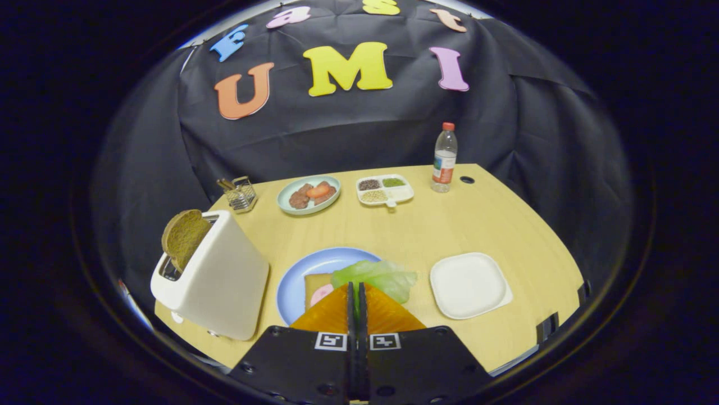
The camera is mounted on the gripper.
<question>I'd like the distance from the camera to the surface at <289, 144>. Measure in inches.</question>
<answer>I'd say 28.3 in.</answer>
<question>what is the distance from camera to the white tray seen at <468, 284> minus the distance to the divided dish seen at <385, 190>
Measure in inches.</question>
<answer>Just about -11.3 in.</answer>
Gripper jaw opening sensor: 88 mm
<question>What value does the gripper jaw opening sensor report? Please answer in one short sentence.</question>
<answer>The gripper jaw opening sensor reports 88 mm.</answer>
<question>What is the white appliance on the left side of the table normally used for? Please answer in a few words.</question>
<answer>Toasting slices of bread</answer>
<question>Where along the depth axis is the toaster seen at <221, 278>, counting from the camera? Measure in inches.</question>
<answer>Maybe 6.5 in.</answer>
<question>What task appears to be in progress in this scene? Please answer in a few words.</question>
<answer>Preparing a sandwich</answer>
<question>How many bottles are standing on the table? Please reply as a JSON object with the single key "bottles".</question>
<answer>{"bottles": 1}</answer>
